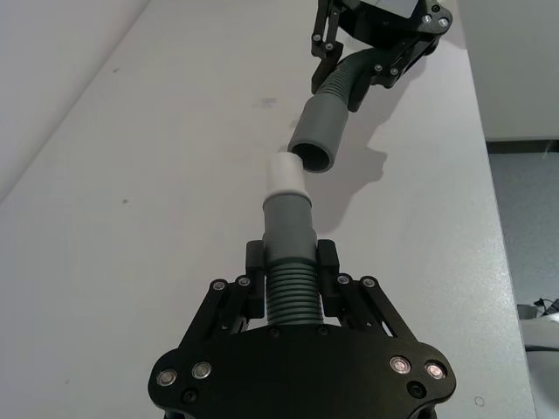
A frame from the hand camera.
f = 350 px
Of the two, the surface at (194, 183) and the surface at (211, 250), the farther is the surface at (194, 183).
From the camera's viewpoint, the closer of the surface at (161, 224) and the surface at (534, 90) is the surface at (161, 224).
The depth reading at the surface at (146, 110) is 50.8 centimeters.
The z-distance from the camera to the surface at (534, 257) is 98.5 centimeters.
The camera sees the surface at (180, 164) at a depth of 41.7 centimeters.
